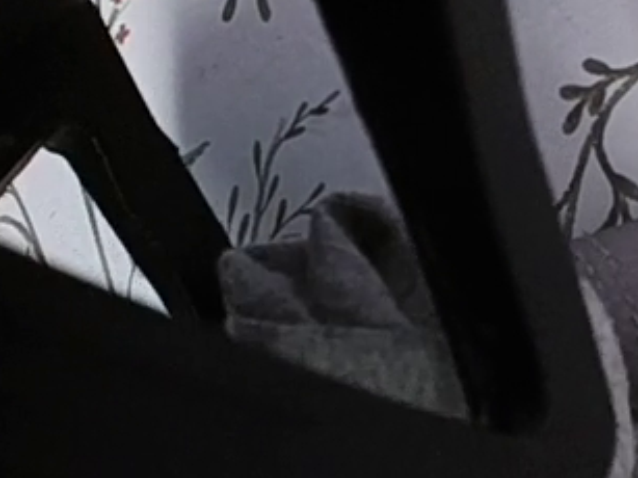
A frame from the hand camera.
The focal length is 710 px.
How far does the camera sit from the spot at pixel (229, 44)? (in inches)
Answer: 5.3
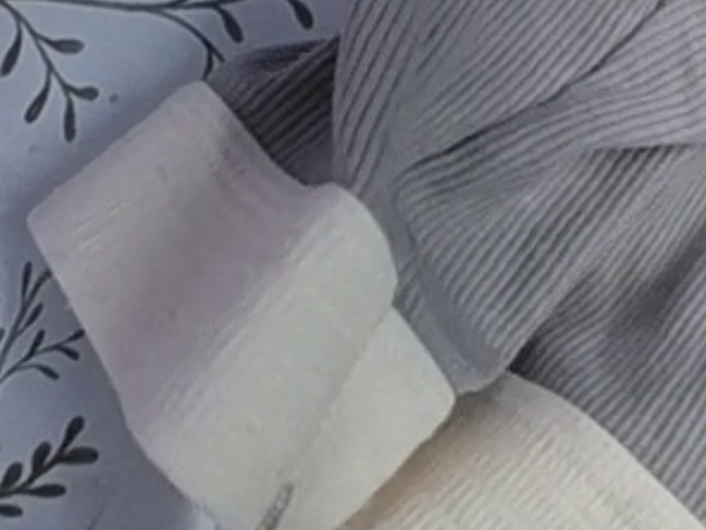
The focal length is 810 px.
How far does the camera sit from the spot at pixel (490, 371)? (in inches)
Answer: 4.7
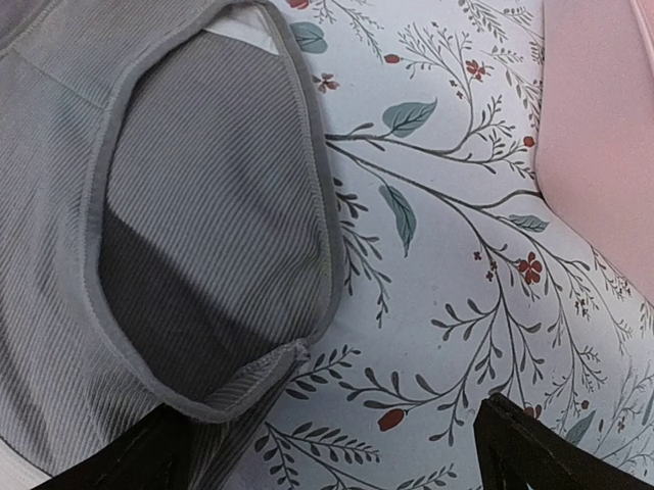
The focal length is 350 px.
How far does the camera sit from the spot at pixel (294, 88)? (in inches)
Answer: 5.0
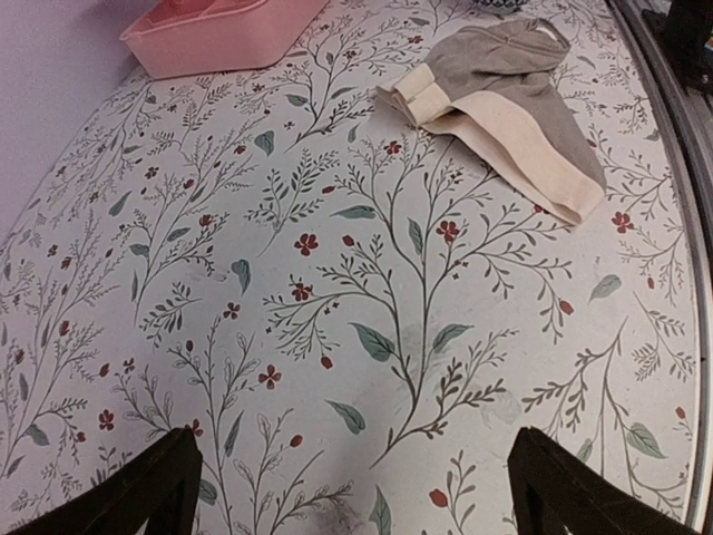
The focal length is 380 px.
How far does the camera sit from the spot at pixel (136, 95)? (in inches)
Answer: 17.1
